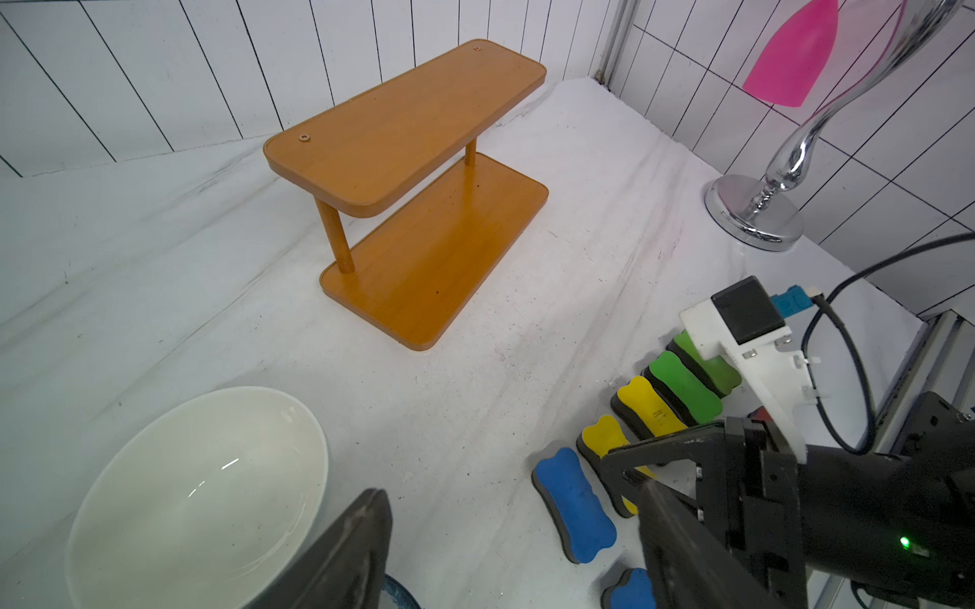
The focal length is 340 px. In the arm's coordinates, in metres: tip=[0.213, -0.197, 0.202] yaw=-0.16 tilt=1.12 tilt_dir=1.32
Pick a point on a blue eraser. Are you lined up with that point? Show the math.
Blue eraser: pixel (573, 503)
Where the gripper would land if lowered vertically: (456, 549)
Gap right in the image ≈ 0.084 m
Gap up in the image ≈ 0.027 m
Image right, in the arm's axes = (cos(yaw), sin(yaw)) = (cos(-0.16), sin(-0.16)) = (0.987, -0.159)
Image up, in the arm's axes = (-sin(yaw), cos(yaw)) = (0.159, 0.987)
Move = gap right × image right + gap up × image up = 0.084 × (0.987, -0.159) + 0.027 × (0.159, 0.987) = (0.087, 0.013) m
Target = tip + move = (0.213, -0.197) + (0.087, 0.013) = (0.300, -0.184) m
Length of the move = √(0.087² + 0.013²) = 0.088 m
Lined up (within 0.02 m)? 0.088 ≥ 0.02, so no
